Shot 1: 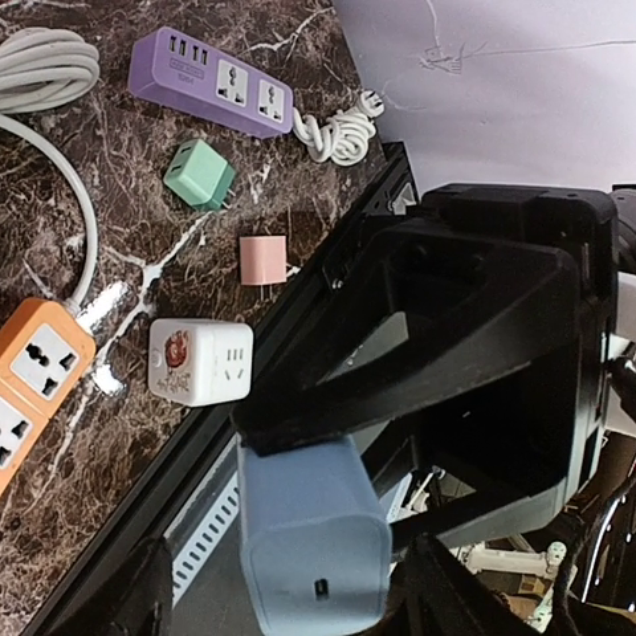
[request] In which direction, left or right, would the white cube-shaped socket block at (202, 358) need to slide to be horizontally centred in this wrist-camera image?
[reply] right
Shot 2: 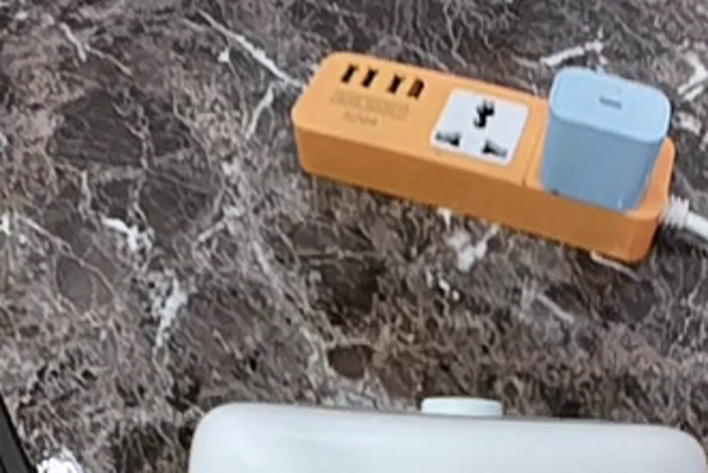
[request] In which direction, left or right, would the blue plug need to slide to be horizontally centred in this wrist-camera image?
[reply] left
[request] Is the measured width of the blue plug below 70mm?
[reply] yes
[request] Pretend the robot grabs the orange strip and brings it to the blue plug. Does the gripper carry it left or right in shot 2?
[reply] right
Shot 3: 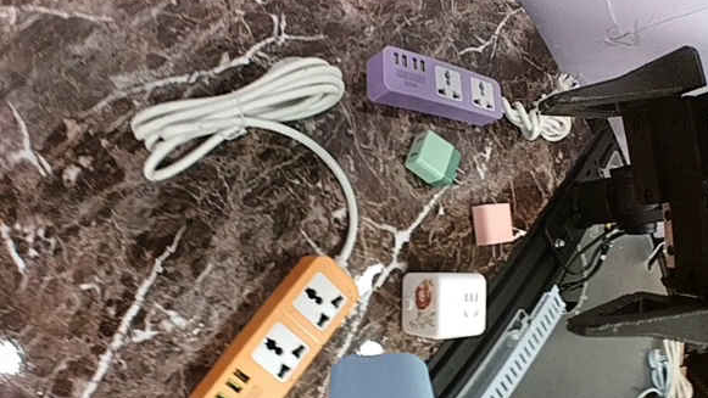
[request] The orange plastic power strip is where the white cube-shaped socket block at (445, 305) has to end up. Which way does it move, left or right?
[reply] left
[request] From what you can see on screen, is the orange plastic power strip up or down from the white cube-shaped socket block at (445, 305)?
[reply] down
